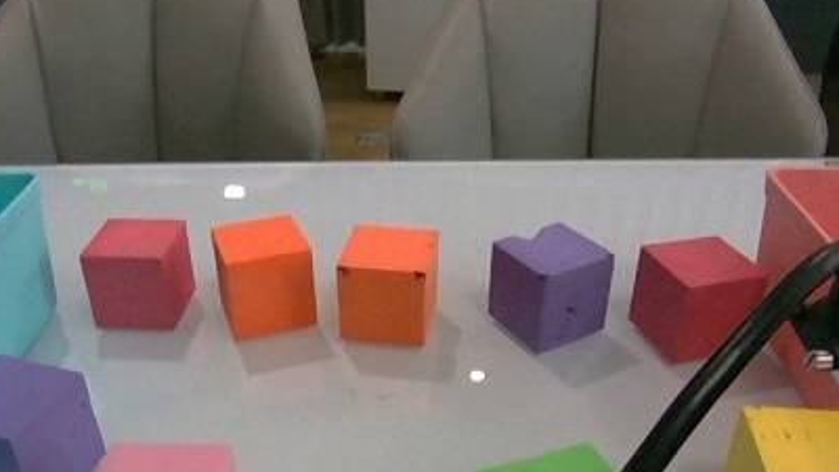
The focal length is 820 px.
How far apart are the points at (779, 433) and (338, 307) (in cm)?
28.7
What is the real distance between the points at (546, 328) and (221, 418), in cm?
22.6
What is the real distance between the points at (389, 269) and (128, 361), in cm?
19.5
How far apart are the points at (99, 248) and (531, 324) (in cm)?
30.0
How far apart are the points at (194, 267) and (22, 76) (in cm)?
59.7
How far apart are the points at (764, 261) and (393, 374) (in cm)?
25.4
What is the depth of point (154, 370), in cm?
57.5
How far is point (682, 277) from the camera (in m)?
0.531
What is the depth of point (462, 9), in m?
0.986
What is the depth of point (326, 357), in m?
0.581
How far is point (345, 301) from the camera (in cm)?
55.8
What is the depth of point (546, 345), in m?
0.558
